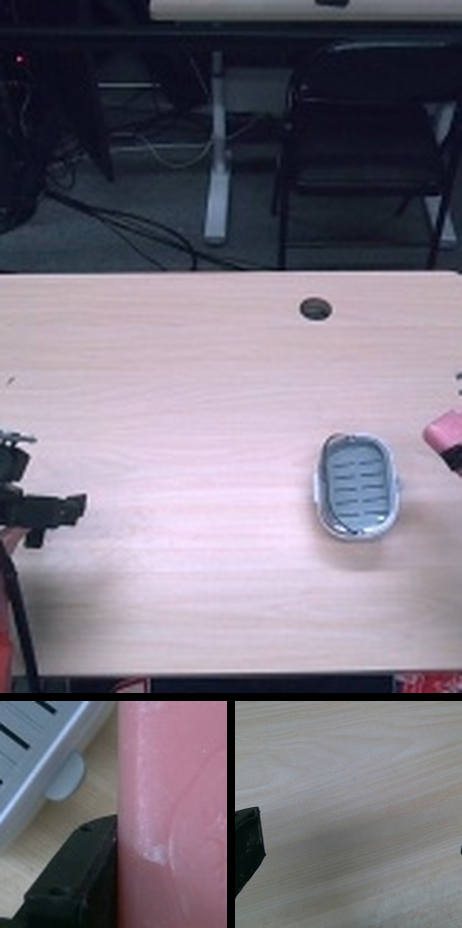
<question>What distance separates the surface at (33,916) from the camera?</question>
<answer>~72 mm</answer>
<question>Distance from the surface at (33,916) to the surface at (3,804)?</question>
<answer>~96 mm</answer>
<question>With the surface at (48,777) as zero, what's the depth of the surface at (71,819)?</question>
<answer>~52 mm</answer>
